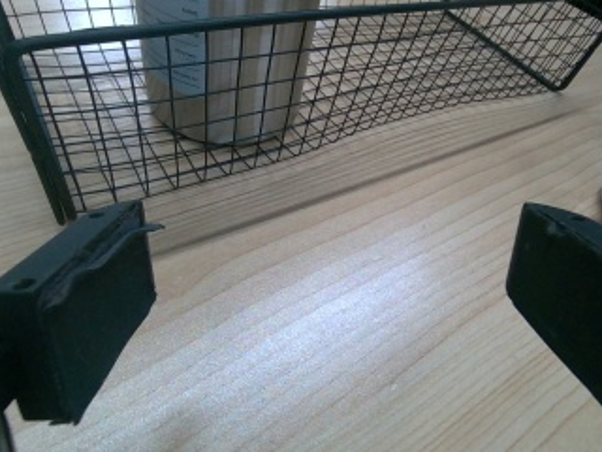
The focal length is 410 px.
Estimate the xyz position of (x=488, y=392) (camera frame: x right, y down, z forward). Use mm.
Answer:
(72, 64, 156)

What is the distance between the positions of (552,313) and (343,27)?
1.037 feet

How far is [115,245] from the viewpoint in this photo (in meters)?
0.077

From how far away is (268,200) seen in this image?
0.202 metres

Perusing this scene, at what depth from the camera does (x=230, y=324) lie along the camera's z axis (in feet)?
0.518

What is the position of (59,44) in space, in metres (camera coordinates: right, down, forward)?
(-0.069, -0.052, 0.117)

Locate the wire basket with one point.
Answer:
(47, 121)

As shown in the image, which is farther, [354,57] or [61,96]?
[354,57]

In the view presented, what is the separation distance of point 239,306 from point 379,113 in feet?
0.540

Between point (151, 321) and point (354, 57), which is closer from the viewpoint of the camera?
point (151, 321)

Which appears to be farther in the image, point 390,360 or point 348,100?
point 348,100

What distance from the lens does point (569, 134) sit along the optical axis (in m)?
0.290

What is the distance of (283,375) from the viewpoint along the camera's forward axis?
5.84 inches

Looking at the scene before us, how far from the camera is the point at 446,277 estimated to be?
0.188 meters

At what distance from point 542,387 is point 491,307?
0.036m

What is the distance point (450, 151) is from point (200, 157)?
15.1 cm

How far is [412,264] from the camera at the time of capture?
0.625 ft

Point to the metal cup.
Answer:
(226, 64)

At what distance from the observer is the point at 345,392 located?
14.8 centimetres
